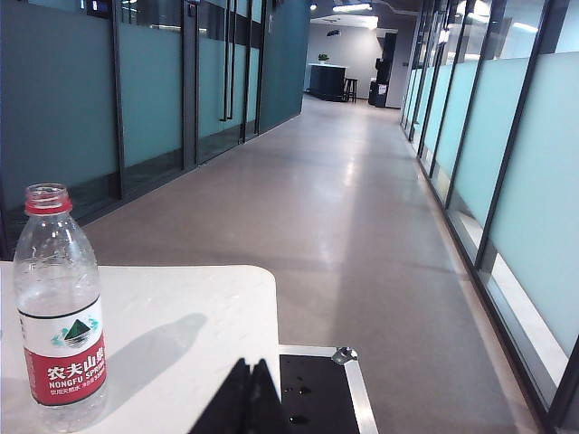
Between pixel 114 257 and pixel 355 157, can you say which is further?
pixel 355 157

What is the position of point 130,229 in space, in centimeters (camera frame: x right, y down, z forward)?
(-96.4, 7.9, 242.7)

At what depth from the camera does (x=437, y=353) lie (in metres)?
1.631

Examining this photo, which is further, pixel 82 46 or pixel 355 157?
pixel 355 157

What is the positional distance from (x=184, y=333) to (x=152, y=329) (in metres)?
0.041

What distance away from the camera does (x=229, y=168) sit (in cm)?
389.3

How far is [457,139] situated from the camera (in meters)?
3.060

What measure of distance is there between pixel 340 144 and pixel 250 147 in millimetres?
1189

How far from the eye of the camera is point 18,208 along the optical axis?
1.954 m

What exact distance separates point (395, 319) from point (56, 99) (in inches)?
76.20

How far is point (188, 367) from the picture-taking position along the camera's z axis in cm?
47.1

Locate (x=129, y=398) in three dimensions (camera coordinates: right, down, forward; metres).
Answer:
(-0.168, 0.186, 0.422)

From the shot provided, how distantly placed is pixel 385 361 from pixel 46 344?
140.6 cm

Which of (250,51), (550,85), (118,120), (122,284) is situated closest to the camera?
(122,284)

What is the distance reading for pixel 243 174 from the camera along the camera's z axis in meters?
3.727

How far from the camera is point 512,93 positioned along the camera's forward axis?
205.9 cm

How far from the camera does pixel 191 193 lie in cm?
312.8

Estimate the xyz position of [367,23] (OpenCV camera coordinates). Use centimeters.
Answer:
(98.3, -259.5, 556.4)

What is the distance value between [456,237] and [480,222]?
1.604ft

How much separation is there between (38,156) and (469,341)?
7.059ft

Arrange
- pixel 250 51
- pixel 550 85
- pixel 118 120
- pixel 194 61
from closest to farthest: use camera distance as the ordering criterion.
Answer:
pixel 550 85
pixel 118 120
pixel 194 61
pixel 250 51

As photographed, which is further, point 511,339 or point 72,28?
point 72,28

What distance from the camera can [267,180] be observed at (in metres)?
3.594
